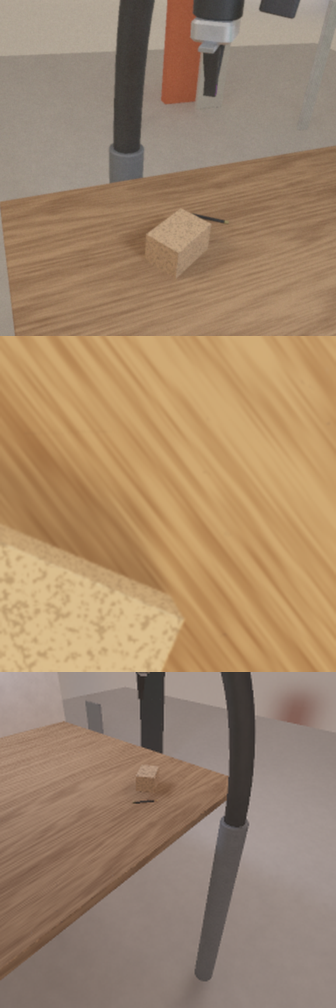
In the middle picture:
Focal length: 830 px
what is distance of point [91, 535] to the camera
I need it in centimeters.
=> 42.8 cm.
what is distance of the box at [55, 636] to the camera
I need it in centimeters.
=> 36.9 cm.
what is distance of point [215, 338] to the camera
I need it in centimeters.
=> 42.7 cm.
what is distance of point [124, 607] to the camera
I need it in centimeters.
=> 37.1 cm.
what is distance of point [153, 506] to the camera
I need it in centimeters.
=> 43.0 cm.
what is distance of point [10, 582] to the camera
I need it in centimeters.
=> 36.5 cm.
